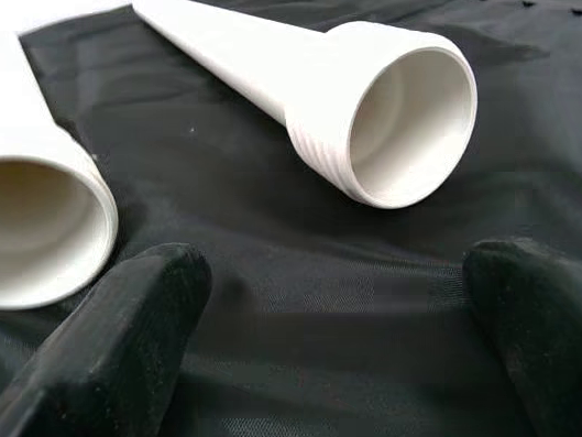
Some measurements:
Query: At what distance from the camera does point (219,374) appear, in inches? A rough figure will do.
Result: It's about 4 inches away.
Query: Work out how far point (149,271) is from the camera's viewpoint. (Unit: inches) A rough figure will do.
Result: Estimated at 3 inches.
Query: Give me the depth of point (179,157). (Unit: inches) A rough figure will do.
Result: Maybe 7 inches.
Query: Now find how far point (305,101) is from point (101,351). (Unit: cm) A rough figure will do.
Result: The distance is about 8 centimeters.
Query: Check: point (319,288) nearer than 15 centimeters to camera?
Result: Yep.
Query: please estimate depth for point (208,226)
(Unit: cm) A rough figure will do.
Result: I'd say 14 centimeters.
